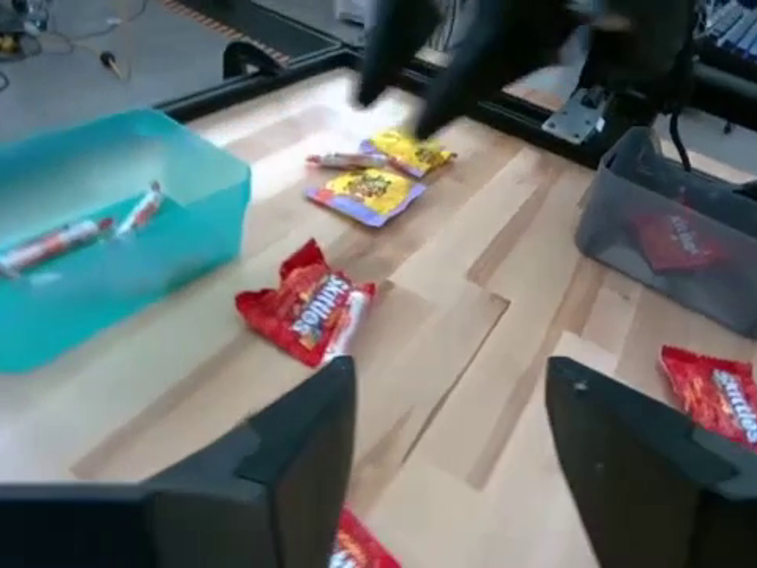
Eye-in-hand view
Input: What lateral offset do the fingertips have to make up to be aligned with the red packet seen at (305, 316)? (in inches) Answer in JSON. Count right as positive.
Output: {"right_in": -3.0}
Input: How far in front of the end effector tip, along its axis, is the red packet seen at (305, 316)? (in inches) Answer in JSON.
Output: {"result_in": 8.2}
